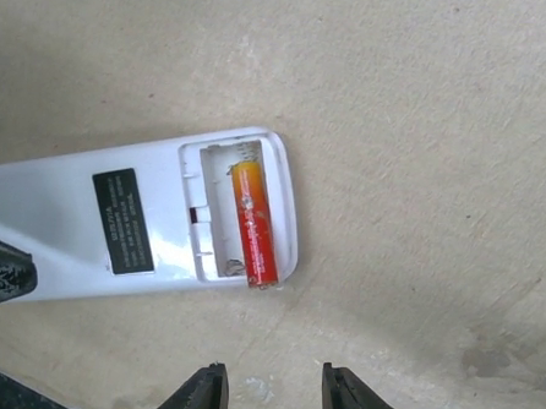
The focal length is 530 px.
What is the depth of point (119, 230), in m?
0.191
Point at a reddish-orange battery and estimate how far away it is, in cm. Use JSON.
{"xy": [247, 175], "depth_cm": 17.7}
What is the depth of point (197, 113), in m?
0.192
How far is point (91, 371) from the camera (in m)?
0.231
